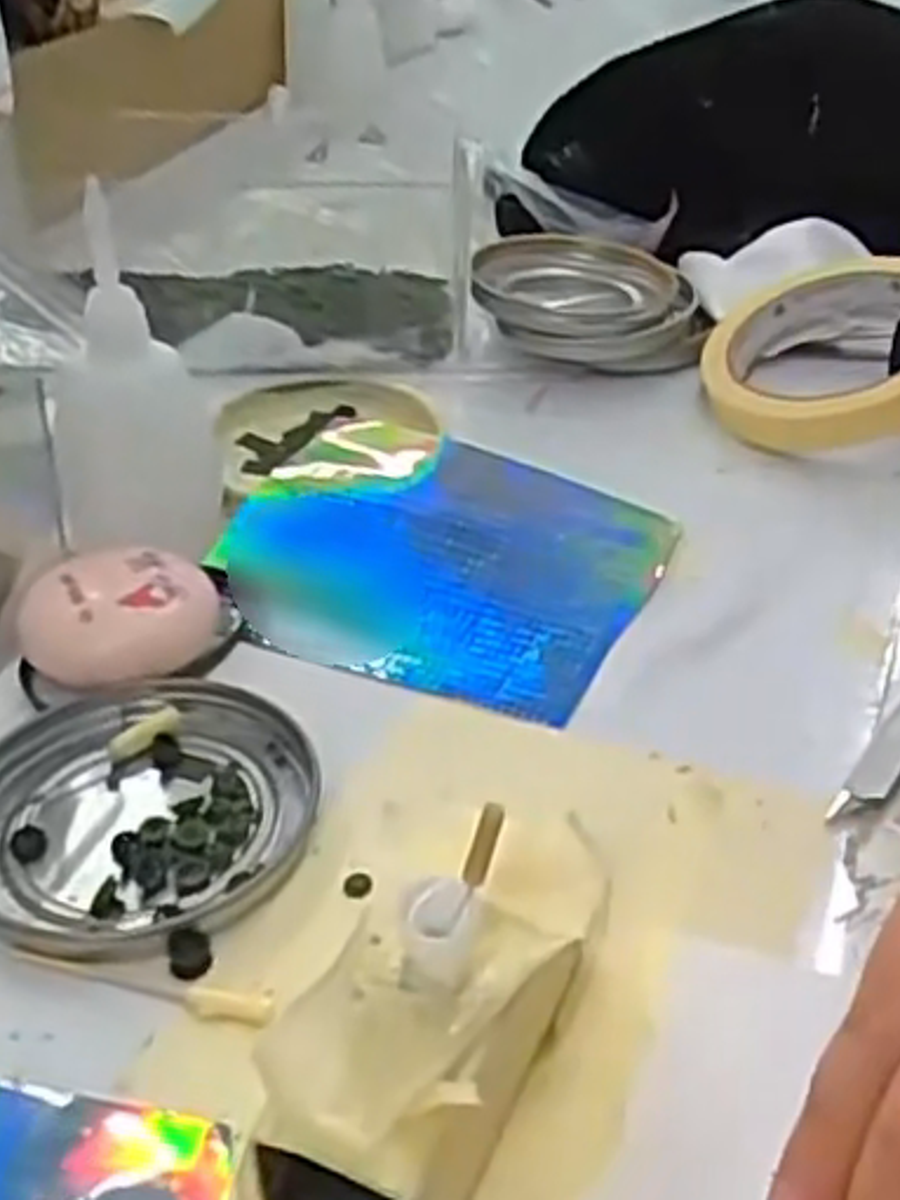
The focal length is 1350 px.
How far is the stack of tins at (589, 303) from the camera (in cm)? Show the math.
Edge pixels: (470, 276), (708, 328)
Physical size ≈ 9.5 cm
Size in pixels = sqrt((708 - 470)^2 + (328 - 276)^2) = 244 px
Depth = focal length * physical size / size in pixels = 1350 * 9.5 / 244 = 52.6 cm
